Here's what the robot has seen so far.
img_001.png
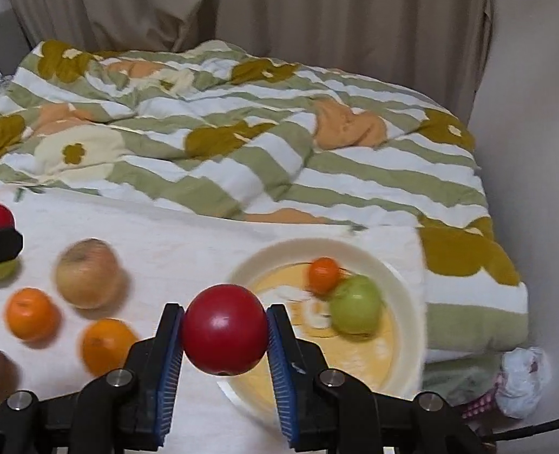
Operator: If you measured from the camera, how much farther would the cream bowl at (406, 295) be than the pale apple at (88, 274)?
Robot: 0.042 m
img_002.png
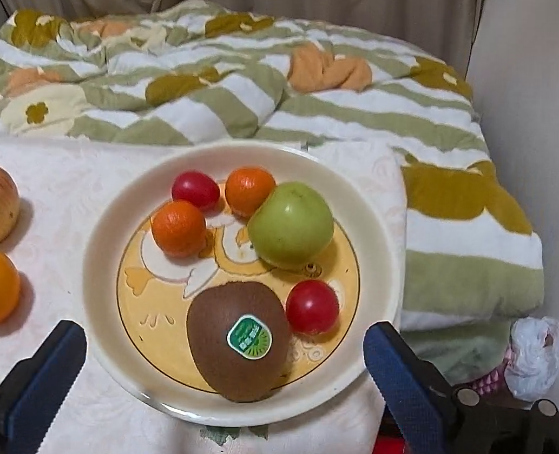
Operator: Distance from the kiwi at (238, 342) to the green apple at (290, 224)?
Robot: 0.073 m
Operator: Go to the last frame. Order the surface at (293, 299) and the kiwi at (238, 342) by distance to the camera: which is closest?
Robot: the kiwi at (238, 342)
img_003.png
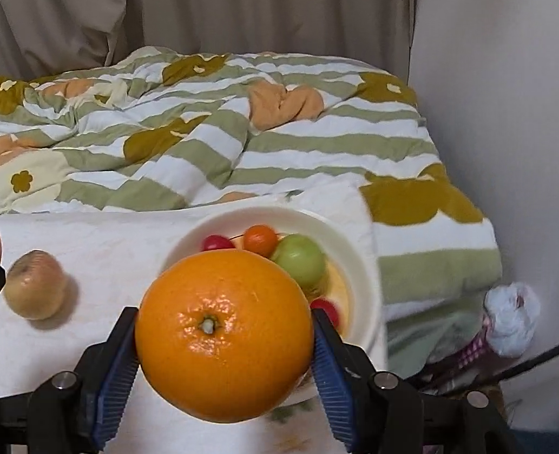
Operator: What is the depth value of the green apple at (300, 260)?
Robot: 0.277 m
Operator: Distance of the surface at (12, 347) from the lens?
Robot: 0.249 m
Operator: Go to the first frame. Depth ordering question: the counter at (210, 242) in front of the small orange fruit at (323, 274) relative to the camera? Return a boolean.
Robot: false
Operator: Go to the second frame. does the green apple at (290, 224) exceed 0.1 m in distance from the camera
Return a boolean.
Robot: true
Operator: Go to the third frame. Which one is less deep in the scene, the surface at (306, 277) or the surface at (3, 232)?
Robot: the surface at (306, 277)
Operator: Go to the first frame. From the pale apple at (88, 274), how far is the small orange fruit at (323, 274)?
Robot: 0.221 m
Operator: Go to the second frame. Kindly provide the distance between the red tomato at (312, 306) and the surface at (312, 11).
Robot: 1.281 m
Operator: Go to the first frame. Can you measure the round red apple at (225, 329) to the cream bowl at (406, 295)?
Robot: 0.254 m
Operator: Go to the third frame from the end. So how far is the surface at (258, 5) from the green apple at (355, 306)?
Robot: 1.288 m
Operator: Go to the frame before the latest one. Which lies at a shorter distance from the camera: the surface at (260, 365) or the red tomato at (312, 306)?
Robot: the surface at (260, 365)
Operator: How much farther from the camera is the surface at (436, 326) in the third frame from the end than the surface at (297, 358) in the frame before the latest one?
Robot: 0.280 m
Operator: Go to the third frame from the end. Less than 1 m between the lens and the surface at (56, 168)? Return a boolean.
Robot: true
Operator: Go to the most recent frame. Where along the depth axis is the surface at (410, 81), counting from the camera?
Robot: 1.158 m
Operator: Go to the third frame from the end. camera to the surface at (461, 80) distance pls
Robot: 1.093 m
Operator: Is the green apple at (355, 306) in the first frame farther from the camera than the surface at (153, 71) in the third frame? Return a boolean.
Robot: false
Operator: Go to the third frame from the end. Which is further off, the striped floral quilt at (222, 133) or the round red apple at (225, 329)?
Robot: the striped floral quilt
